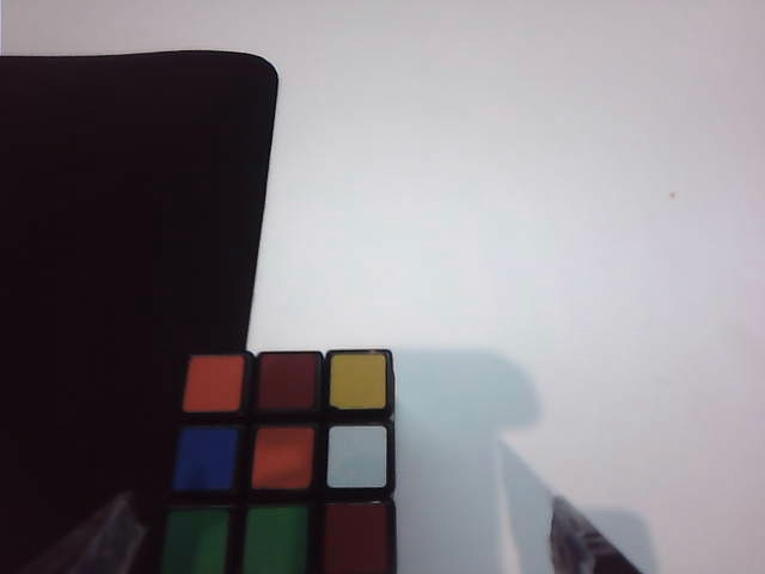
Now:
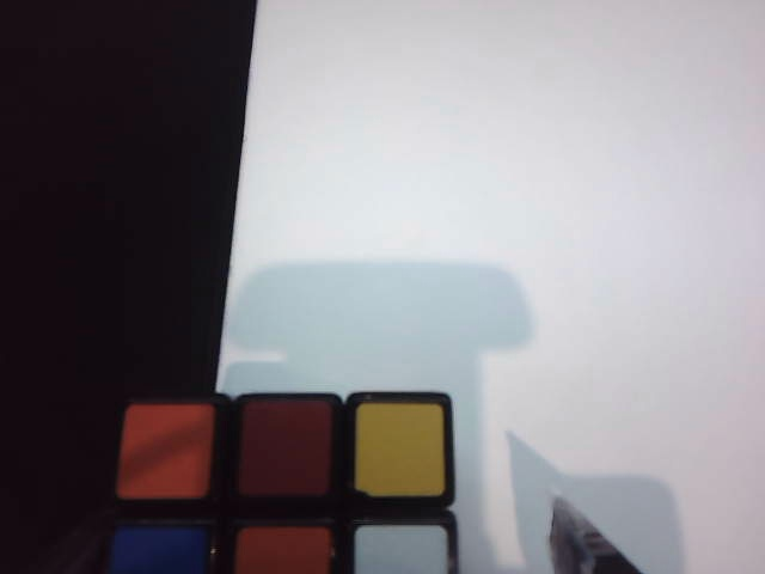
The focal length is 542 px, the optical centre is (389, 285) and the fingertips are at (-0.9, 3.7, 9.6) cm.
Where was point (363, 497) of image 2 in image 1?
[335, 410]
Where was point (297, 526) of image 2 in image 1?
[293, 428]
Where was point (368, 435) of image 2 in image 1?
[338, 373]
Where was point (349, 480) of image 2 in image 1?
[326, 398]
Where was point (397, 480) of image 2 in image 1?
[356, 399]
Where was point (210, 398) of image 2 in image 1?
[241, 354]
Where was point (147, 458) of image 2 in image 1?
[203, 389]
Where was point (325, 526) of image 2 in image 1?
[311, 427]
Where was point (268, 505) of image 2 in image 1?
[276, 415]
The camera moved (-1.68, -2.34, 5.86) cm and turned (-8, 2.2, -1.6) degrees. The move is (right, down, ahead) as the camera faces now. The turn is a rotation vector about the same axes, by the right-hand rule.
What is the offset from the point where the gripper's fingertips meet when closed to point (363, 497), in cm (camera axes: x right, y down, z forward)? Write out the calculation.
Match in image 1: (335, 410)
Lens distortion: small
With the camera's turn undone = (335, 410) rotated by (8, -2.2, 1.6) degrees = (313, 331)
Disparity in y = 331 - 497 = -166 px
Pixels from centre = 331 - 285 = 46 px
Depth = (focal length · move down - pixels from centre · move ahead) / disparity = (542 · (-2.34) - 46 · 5.86) / (-166) = (-1268.28 - 269.56) / (-166) = -1537.84 / (-166) = 9.3 cm
Right of the camera = (x - centre x) · depth / focal length = (363 - 389) · 9.3 / 542 = -0.4 cm
Down from the camera = (y - centre y) · depth / focal length = (497 - 285) · 9.3 / 542 = 3.6 cm
From the fingertips = (right, down, depth) - fingertips = (-0.4, 3.6, 9.3) - (-0.9, 3.7, 9.6) = (0.5, -0.1, -0.3) cm
Would the fingertips close on that exact spot? yes
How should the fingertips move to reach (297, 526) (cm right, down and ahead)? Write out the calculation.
Match in image 1: (293, 428)
Lens distortion: small
With the camera's turn undone = (293, 428) rotated by (8, -2.2, 1.6) degrees = (271, 347)
Disparity in y = 347 - 526 = -179 px
Pixels from centre = 347 - 285 = 62 px
Depth = (focal length · move down - pixels from centre · move ahead) / disparity = (542 · (-2.34) - 62 · 5.86) / (-179) = (-1268.28 - 363.32) / (-179) = -1631.6 / (-179) = 9.1 cm
Right of the camera = (x - centre x) · depth / focal length = (297 - 389) · 9.1 / 542 = -1.5 cm
Down from the camera = (y - centre y) · depth / focal length = (526 - 285) · 9.1 / 542 = 4.0 cm
From the fingertips = (right, down, depth) - fingertips = (-1.5, 4.0, 9.1) - (-0.9, 3.7, 9.6) = (-0.6, 0.3, -0.5) cm
Would the fingertips close on that exact spot? yes
